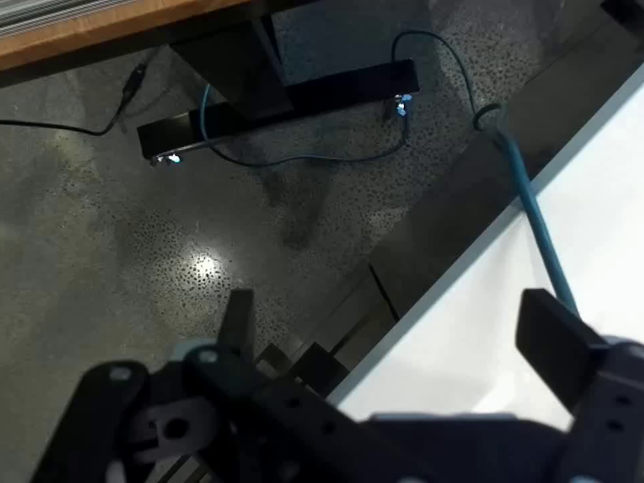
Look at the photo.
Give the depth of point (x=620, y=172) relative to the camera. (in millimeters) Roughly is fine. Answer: approx. 320 mm
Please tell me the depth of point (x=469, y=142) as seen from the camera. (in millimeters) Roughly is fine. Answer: approx. 1134 mm
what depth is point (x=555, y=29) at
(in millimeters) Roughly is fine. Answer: approx. 1106 mm
